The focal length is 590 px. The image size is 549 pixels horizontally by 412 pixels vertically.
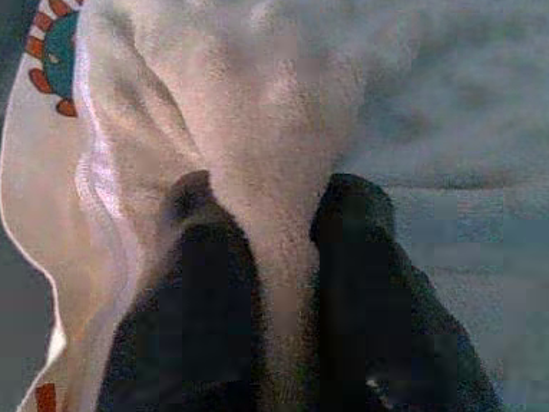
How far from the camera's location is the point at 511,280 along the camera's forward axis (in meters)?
0.104

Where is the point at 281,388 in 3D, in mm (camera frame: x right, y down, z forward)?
(1, 20, 66)

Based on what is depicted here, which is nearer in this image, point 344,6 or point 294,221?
point 294,221

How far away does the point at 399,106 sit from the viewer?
0.122 meters

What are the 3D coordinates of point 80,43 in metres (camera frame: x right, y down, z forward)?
(-0.046, -0.038, 0.134)

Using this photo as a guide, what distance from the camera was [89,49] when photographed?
12.8 centimetres

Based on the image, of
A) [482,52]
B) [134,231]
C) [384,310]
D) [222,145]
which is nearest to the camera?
[384,310]

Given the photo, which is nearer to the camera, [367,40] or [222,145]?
[222,145]

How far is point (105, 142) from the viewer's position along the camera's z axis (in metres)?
0.115

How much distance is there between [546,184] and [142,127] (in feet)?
0.247

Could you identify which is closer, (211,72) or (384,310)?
(384,310)

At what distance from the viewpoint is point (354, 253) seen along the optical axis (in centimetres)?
6.9

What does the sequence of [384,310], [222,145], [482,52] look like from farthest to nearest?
[482,52], [222,145], [384,310]

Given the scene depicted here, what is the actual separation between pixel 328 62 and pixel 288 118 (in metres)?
0.019

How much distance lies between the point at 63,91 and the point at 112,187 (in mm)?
44

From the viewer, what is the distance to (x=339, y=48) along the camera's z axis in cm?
12.0

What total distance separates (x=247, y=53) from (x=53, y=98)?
0.063 metres

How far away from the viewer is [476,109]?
0.397 feet

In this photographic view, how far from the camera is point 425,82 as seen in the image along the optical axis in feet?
0.411

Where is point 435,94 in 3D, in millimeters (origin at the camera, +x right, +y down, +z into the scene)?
(33, -24, 124)

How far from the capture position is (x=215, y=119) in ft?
0.294

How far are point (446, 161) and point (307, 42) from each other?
35 mm

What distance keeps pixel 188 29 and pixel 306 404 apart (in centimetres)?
7.6
